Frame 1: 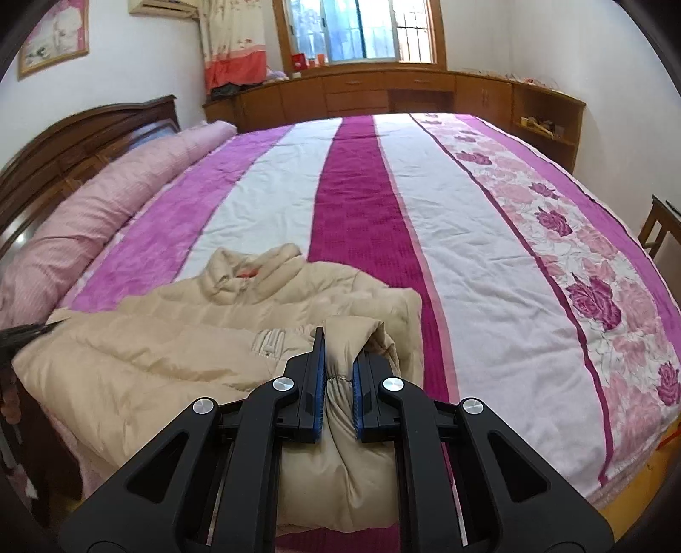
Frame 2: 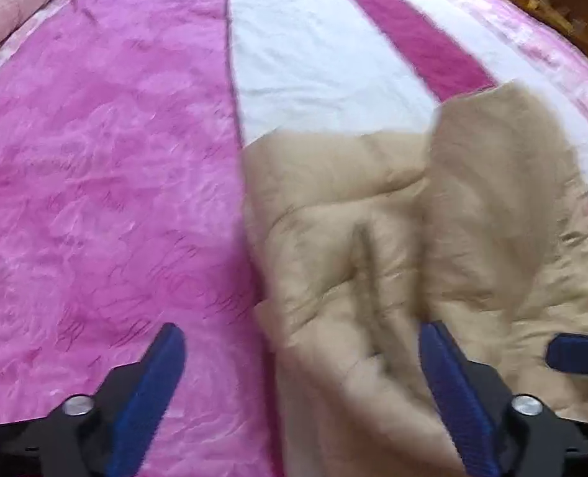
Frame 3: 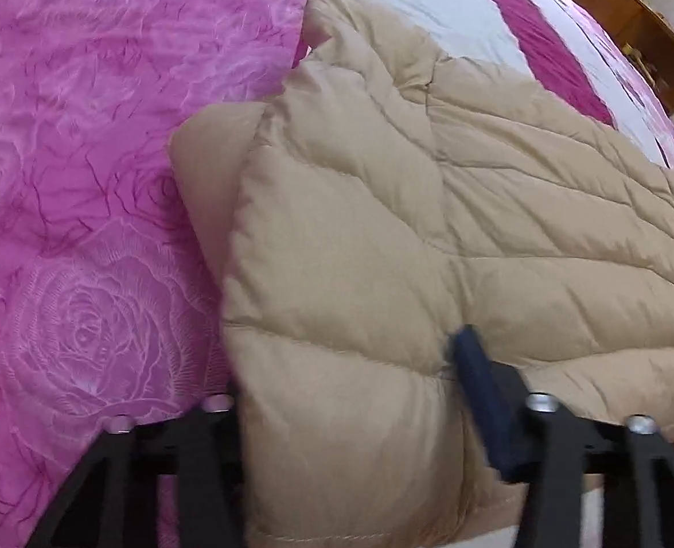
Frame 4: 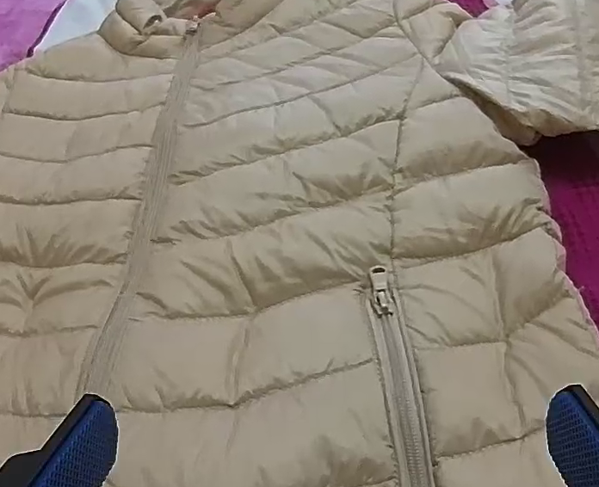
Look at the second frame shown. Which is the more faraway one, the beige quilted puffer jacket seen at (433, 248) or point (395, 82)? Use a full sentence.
Comparing the beige quilted puffer jacket seen at (433, 248) with point (395, 82), the object at greater depth is point (395, 82).
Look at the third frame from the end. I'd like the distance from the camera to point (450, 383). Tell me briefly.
Along the camera's viewing axis, point (450, 383) is 8.9cm out.
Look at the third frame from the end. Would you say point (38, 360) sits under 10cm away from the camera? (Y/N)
N.
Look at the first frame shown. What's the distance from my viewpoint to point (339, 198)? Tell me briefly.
The z-distance from the camera to point (339, 198) is 57.8cm.
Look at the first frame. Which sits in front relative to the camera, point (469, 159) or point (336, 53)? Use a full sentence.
Comparing how far point (469, 159) and point (336, 53) are from the camera, the nearer is point (469, 159).
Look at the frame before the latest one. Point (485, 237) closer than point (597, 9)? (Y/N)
Y.
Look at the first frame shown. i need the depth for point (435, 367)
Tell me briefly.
The picture puts point (435, 367) at a depth of 26.4cm.
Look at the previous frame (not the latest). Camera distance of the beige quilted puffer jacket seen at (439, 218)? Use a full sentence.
The range from the camera to the beige quilted puffer jacket seen at (439, 218) is 12.9cm.
